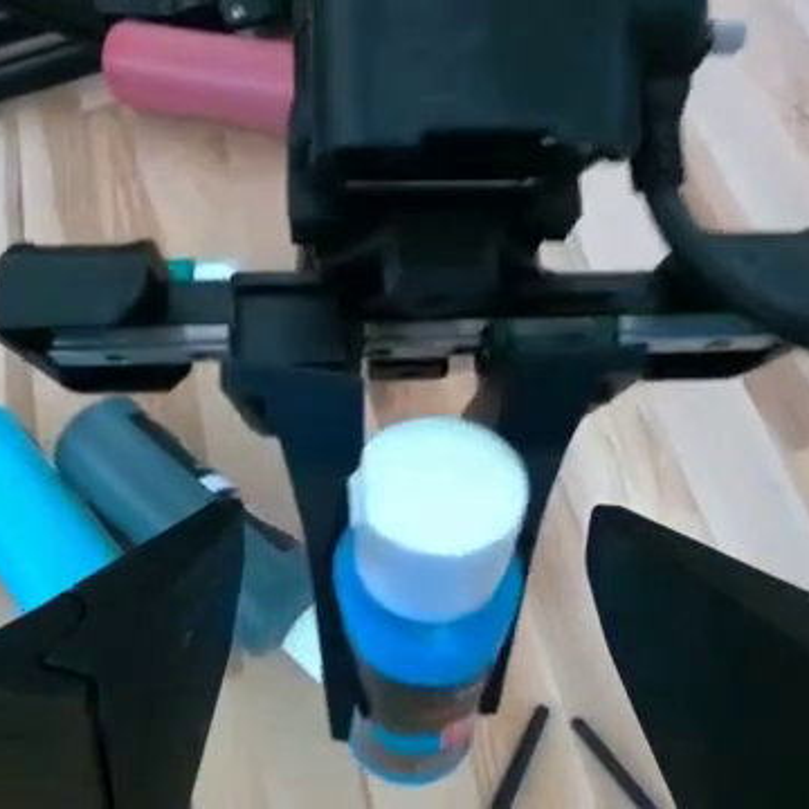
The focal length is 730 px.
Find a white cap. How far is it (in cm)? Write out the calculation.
Pixel: (441, 479)
Edges: (439, 419), (439, 621)
Span in the image = 621 - 419 = 202 px
Actual span ~ 3.2 cm
Depth = focal length * actual span / span in the image = 730 * 3.2 / 202 = 11.6 cm
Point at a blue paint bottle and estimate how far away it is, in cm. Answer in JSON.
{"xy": [425, 560], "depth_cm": 10.4}
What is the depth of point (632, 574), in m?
0.091
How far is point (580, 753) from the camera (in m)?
0.300
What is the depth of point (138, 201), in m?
0.447
